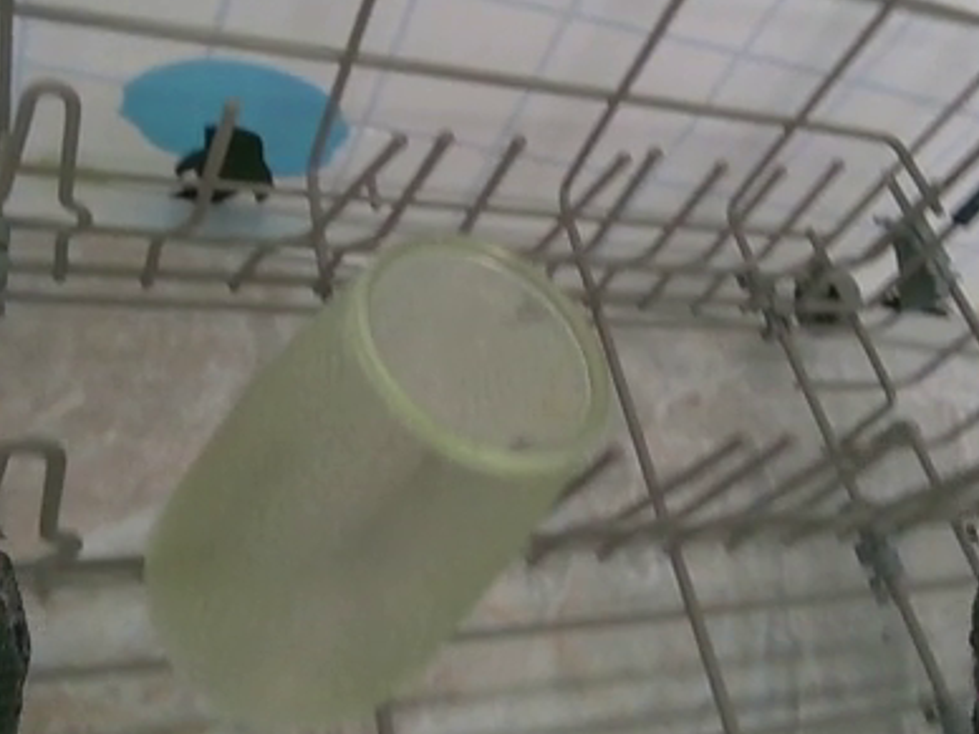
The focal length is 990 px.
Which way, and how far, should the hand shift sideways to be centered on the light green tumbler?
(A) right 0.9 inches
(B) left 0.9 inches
B

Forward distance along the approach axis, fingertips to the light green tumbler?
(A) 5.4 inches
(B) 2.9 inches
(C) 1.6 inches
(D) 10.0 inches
B

